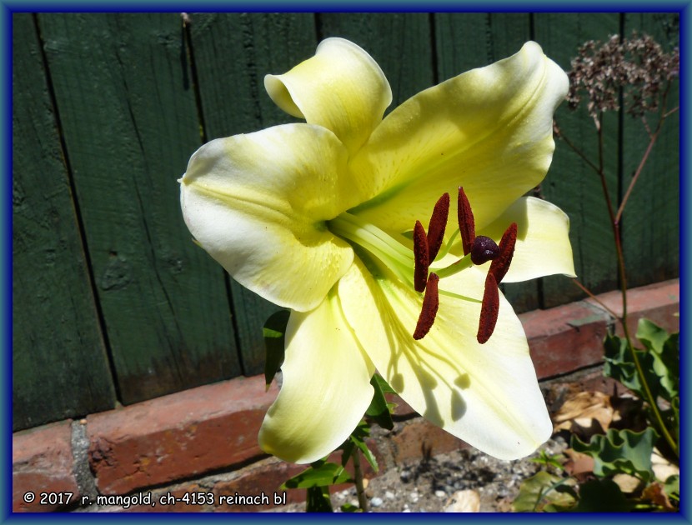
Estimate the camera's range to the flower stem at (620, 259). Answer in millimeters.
The camera is 865 mm from the flower stem at (620, 259).

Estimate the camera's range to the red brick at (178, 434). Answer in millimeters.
The camera is 957 mm from the red brick at (178, 434).

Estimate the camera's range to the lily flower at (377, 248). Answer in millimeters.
The camera is 602 mm from the lily flower at (377, 248).

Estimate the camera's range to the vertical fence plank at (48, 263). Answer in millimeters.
The camera is 926 mm from the vertical fence plank at (48, 263).

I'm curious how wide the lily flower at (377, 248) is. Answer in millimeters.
About 218 mm.

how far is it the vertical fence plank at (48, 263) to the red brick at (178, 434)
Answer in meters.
I get 0.218 m.

